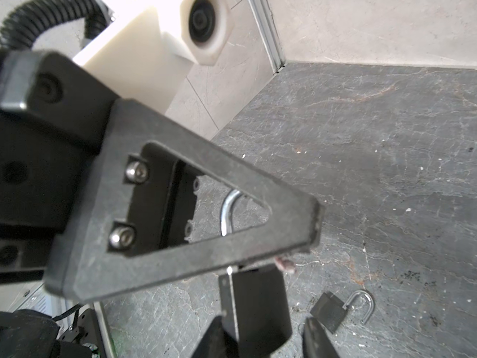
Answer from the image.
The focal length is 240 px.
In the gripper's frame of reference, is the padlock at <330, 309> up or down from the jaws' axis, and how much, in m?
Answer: down: 0.151 metres
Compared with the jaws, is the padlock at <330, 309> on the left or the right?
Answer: right
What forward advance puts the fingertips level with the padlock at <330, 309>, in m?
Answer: ~0.125 metres
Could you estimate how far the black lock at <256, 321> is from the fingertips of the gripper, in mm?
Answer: ~15 millimetres
